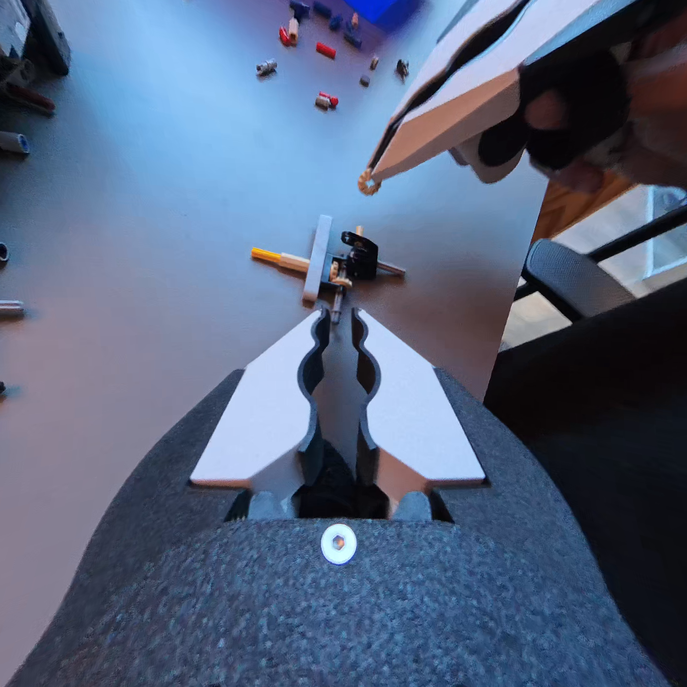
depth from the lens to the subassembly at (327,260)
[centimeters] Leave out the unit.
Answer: 17
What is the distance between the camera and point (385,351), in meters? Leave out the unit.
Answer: 0.10
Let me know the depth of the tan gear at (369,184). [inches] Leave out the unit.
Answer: 6
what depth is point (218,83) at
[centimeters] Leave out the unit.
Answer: 19
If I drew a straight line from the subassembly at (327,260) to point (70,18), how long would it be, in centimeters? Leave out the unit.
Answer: 20
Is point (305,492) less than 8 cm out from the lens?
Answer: Nope.
